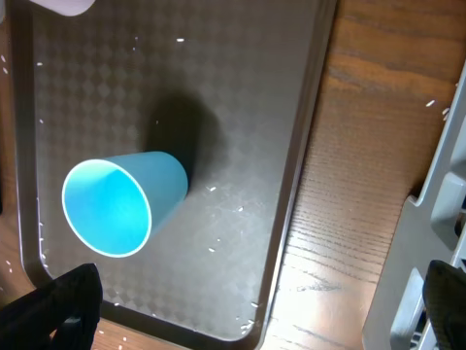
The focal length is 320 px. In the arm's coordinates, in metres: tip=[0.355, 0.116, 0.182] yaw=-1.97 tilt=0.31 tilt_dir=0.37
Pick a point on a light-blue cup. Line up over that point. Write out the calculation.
Light-blue cup: pixel (123, 190)
Going straight down, the gripper lands at: (312, 168)
Error right in the picture ≈ -0.171 m
Error up in the picture ≈ -0.022 m
Picture right, in the arm's axes = (cos(yaw), sin(yaw)) = (cos(-1.97), sin(-1.97)) = (-0.389, -0.921)
Picture up, in the arm's axes = (-sin(yaw), cos(yaw)) = (0.921, -0.389)
Move = error right × picture right + error up × picture up = -0.171 × (-0.389, -0.921) + (-0.022) × (0.921, -0.389) = (0.046, 0.166) m
Goal = tip + move = (0.355, 0.116) + (0.046, 0.166) = (0.401, 0.282) m
Distance to move = √(0.046² + 0.166²) = 0.172 m
Lined up before the move (within 0.02 m)? 0.172 ≥ 0.02, so no
